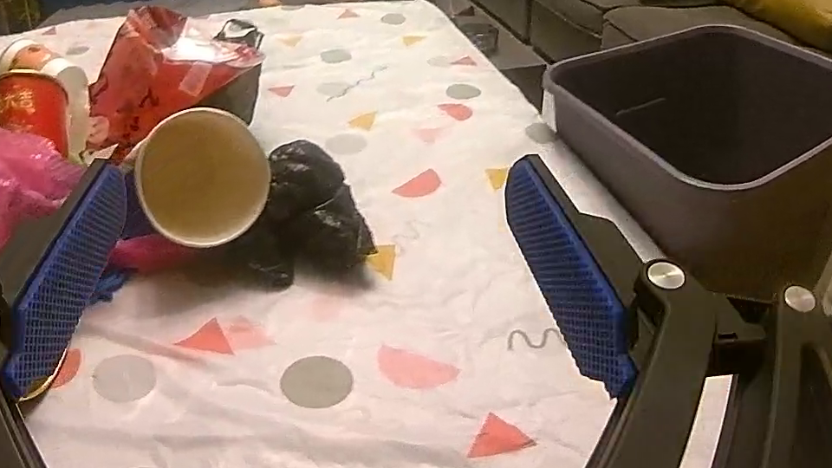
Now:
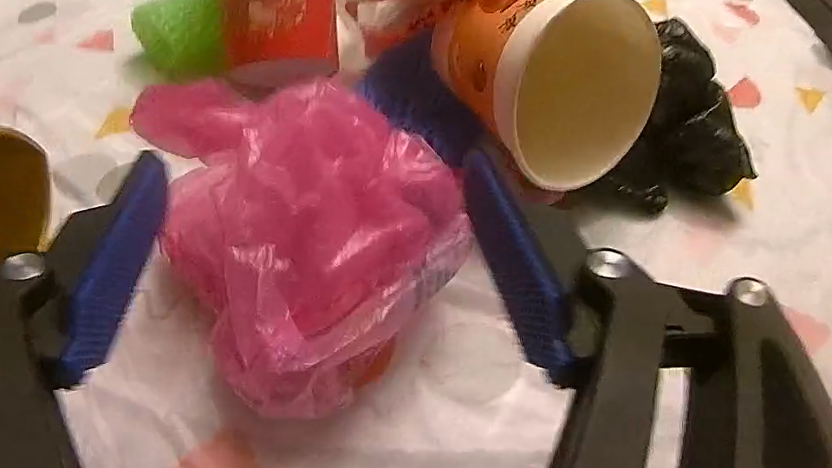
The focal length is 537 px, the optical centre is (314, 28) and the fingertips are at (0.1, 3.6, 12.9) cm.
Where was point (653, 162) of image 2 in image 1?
[280, 247]
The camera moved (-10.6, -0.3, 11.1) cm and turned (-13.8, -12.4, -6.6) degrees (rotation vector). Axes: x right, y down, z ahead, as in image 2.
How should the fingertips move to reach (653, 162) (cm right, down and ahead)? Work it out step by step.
Match in image 1: (280, 247)
Lens distortion: too large to triangulate
Estimated depth ≈ 18.5 cm
Right of the camera ≈ 14.0 cm
Down from the camera ≈ 5.6 cm
From the fingertips = (right, down, depth) − fingertips = (14.0, 5.6, 18.5) − (0.1, 3.6, 12.9) = (13.9, 2.0, 5.6) cm
Would closing now pinch that exact spot? no
